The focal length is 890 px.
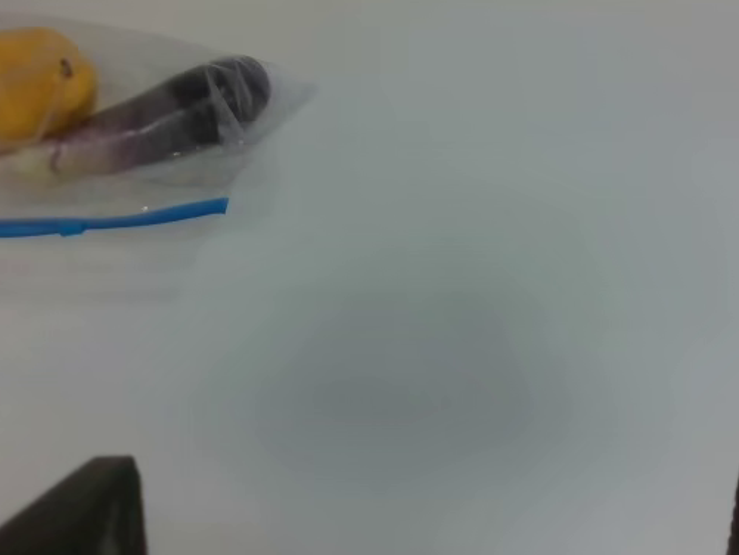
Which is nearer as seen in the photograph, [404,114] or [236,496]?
[236,496]

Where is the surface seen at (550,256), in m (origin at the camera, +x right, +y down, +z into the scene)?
(0.102, -0.012, 0.494)

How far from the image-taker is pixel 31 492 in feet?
1.340

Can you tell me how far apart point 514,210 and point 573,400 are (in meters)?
0.137

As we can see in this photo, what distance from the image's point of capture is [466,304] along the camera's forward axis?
47.4 centimetres

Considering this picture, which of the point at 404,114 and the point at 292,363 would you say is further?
the point at 404,114

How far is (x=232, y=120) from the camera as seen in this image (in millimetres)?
538

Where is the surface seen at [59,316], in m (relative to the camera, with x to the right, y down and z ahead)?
(-0.166, 0.021, 0.488)

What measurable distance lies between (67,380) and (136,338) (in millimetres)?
40

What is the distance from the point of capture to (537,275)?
48.5cm

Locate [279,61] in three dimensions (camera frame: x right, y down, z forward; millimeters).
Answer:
(-62, -150, 624)

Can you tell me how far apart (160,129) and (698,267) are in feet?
1.034

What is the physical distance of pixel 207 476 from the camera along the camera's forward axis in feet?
1.351

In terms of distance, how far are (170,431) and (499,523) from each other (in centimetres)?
16.2

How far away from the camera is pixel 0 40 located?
0.521 metres

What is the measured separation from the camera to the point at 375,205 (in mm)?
528

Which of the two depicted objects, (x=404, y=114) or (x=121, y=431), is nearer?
(x=121, y=431)

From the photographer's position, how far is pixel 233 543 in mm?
388

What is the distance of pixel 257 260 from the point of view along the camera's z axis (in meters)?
0.505

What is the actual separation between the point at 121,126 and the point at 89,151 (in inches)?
0.93

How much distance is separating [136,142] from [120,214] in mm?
43
